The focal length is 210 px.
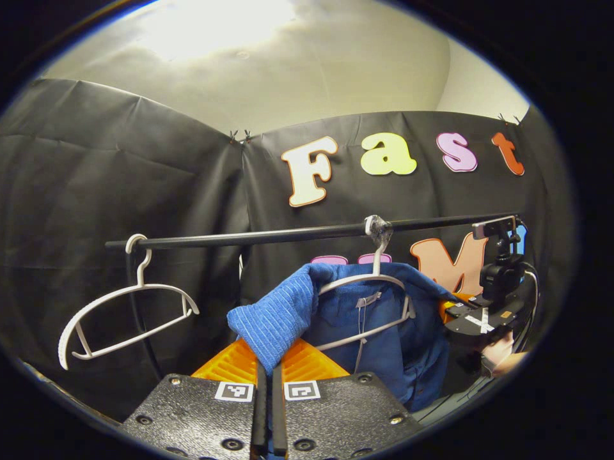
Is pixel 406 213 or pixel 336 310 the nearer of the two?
pixel 336 310

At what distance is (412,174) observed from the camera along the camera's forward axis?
69.2 centimetres

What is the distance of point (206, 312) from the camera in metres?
0.647

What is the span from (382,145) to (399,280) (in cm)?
72.2

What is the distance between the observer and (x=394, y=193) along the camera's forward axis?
71.0 centimetres

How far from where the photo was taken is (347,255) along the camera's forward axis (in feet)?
2.430

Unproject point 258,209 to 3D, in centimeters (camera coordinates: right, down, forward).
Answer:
(-22.6, -10.9, 93.9)

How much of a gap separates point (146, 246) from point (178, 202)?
1.494 feet

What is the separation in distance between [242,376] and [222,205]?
33.60 inches

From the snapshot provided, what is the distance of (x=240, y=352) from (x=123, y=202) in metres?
0.572

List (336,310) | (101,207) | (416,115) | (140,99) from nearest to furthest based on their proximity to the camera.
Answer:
(336,310)
(101,207)
(140,99)
(416,115)

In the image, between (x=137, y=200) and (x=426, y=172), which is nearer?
(x=137, y=200)

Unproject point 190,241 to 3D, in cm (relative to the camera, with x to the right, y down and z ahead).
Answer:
(-14.5, 1.6, 22.8)

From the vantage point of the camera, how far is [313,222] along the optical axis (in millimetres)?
816

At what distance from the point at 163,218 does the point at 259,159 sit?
2.099ft

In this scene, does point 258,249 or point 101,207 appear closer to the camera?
point 101,207

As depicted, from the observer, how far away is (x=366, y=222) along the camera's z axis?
0.851 ft

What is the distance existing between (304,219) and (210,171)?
0.468 m

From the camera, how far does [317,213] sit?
0.816m

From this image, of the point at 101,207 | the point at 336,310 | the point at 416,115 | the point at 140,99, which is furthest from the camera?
the point at 416,115

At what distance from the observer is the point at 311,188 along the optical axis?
84.2 centimetres

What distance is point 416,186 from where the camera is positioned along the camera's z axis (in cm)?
68.1

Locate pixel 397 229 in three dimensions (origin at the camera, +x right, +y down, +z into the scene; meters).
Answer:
(0.126, -0.002, 0.264)
